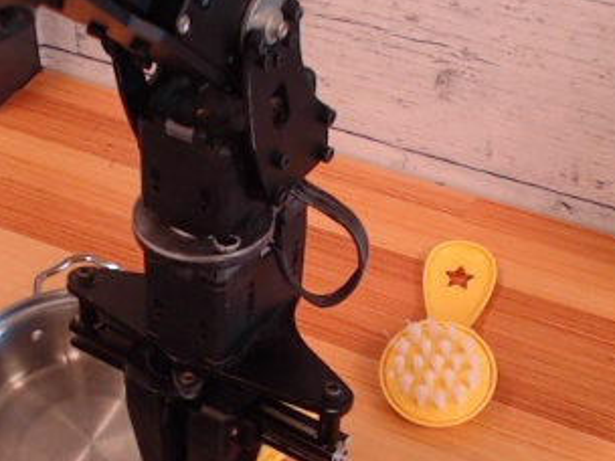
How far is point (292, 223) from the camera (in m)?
0.36
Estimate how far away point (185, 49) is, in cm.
26.5
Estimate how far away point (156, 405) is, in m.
0.39
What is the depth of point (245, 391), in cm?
37.0
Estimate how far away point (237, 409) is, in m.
0.37
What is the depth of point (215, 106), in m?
0.32
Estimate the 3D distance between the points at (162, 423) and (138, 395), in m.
0.02
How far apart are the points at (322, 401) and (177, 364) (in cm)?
4.6
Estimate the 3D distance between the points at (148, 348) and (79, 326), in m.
0.03
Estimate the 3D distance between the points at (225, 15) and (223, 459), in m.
0.15
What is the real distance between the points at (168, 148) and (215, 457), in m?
0.11
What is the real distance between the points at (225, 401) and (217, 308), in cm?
3.8
